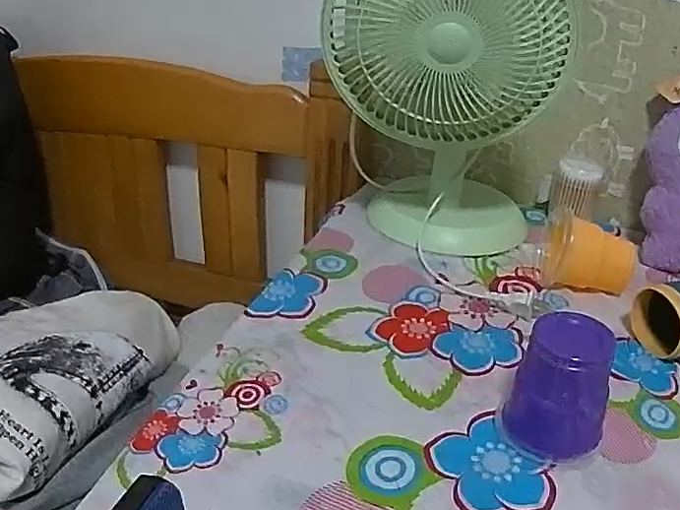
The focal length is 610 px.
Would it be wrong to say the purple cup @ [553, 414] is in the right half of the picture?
no
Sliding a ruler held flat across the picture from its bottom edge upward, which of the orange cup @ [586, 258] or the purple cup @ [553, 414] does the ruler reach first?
the purple cup
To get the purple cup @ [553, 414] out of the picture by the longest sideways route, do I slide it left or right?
left
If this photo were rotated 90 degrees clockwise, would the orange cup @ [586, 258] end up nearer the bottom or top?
bottom
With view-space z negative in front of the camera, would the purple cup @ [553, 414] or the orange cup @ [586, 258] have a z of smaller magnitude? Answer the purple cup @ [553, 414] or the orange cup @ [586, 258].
the purple cup
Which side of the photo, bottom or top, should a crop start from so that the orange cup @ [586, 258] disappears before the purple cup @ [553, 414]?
top
